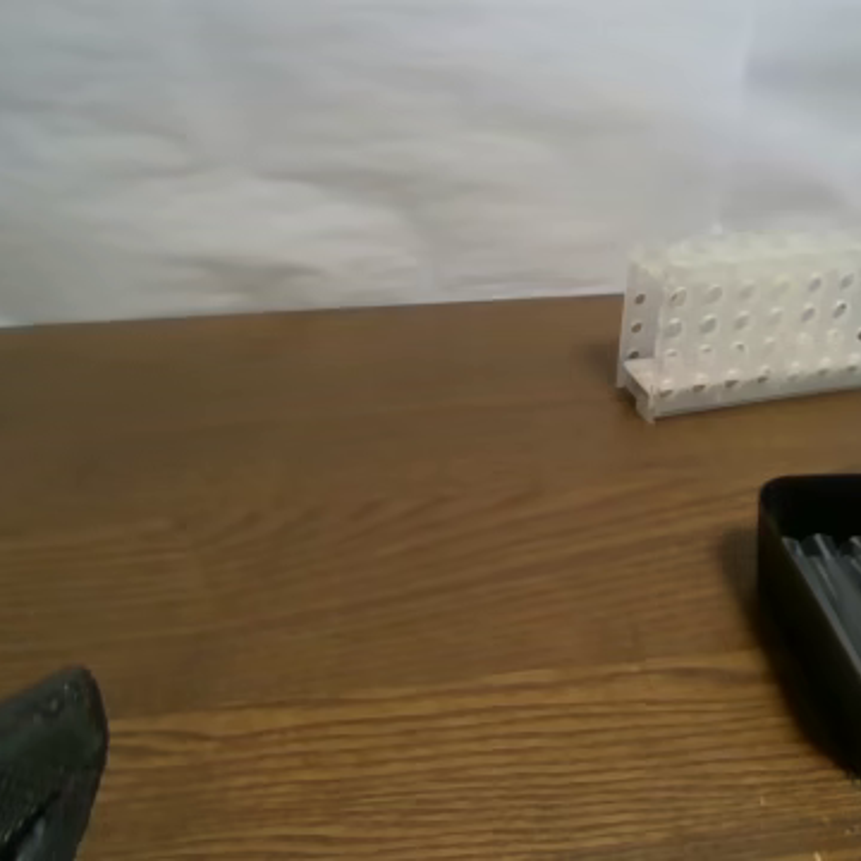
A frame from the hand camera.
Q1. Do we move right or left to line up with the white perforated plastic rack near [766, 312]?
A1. right

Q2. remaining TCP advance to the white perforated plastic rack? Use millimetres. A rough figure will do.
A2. approx. 384 millimeters

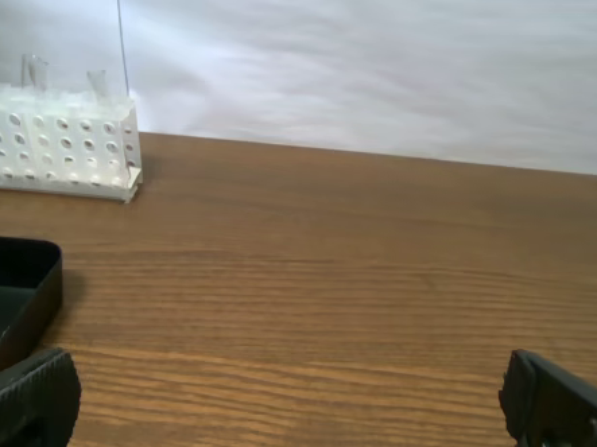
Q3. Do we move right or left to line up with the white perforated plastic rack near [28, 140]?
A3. left

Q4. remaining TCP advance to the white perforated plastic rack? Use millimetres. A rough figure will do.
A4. approx. 342 millimeters

